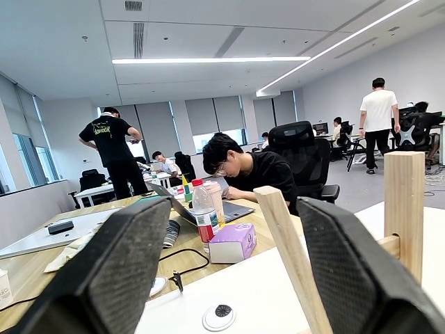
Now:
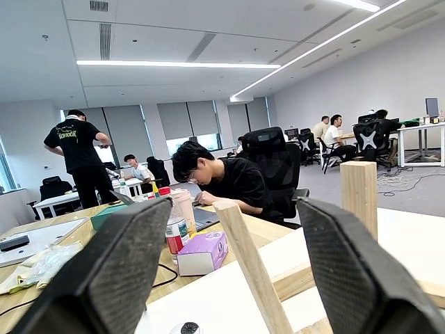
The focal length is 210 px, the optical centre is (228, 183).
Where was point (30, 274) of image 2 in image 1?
hidden
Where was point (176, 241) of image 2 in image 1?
[207, 230]
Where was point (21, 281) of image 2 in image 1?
hidden
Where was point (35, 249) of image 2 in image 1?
[79, 233]
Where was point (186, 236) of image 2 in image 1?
[217, 226]
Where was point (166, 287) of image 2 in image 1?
[198, 272]
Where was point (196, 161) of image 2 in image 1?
[226, 153]
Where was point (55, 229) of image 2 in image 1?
[96, 217]
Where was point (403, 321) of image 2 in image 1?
on the gripper
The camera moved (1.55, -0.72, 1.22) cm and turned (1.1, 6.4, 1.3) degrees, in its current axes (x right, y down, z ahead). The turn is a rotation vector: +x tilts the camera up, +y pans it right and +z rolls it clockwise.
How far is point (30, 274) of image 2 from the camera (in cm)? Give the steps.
In image 1: hidden, so can't triangulate
Depth ≈ 51.7 cm
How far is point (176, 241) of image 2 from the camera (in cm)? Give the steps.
In image 1: (207, 230)
Lens distortion: small
Corrected for the turn = (207, 230) rotated by (-1.1, -6.4, -1.3) degrees = (184, 236)
Shift in x = 184 − 176 = 8 px, too small to triangulate
Depth ≈ 54.0 cm
